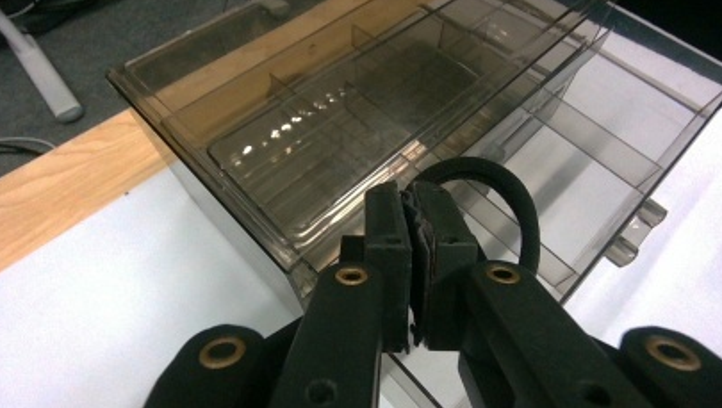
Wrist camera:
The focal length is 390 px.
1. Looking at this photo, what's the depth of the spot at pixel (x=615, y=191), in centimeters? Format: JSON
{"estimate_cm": 26.0}
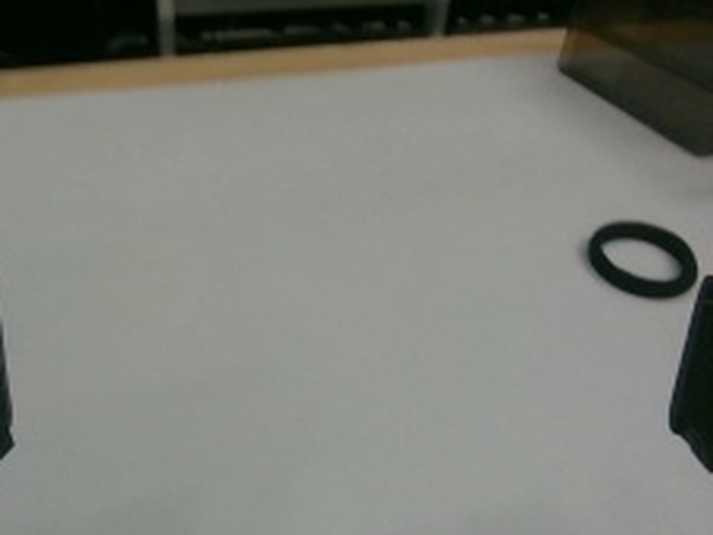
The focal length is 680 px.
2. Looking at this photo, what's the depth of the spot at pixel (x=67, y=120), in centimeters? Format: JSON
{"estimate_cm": 38.0}
